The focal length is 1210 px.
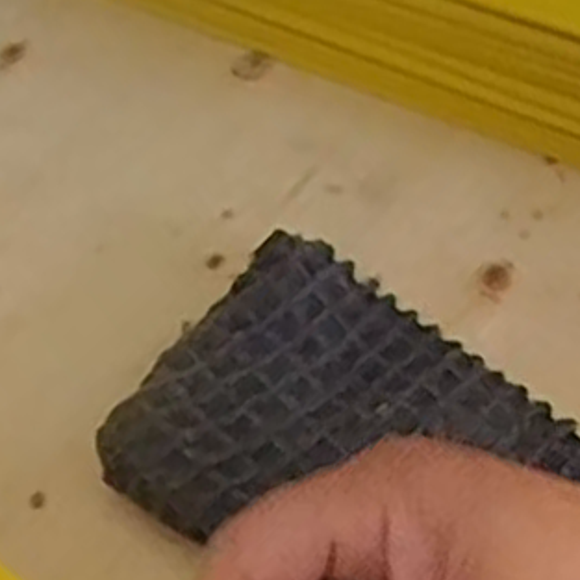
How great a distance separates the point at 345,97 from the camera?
53.3 cm

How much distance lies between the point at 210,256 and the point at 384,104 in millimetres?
108

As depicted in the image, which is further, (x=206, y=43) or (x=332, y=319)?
(x=206, y=43)

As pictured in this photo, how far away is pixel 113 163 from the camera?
521 millimetres

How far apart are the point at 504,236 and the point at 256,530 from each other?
244 millimetres

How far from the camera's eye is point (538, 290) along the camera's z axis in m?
0.457

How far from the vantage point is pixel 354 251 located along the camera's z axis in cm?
46.9

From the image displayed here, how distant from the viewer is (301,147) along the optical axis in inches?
20.18

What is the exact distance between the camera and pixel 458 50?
19.09 inches

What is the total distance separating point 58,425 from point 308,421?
9.3 cm

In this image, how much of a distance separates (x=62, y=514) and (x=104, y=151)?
17.4cm

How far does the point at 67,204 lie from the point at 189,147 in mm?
57

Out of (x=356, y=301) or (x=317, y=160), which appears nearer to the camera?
(x=356, y=301)

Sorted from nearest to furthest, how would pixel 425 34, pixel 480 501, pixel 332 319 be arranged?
pixel 480 501 < pixel 332 319 < pixel 425 34

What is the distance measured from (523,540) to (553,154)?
0.890 ft

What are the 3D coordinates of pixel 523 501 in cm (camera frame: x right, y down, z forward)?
(5.1, 4.6, 26.1)

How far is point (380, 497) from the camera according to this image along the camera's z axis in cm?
25.6

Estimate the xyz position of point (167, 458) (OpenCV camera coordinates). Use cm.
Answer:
(-4.0, 5.5, 40.0)

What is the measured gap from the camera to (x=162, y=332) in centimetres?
46.0

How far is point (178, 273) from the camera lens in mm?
479

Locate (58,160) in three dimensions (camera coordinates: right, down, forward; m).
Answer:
(-0.100, -0.056, 0.527)

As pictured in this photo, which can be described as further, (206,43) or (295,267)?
(206,43)

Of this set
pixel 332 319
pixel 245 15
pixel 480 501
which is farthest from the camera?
pixel 245 15
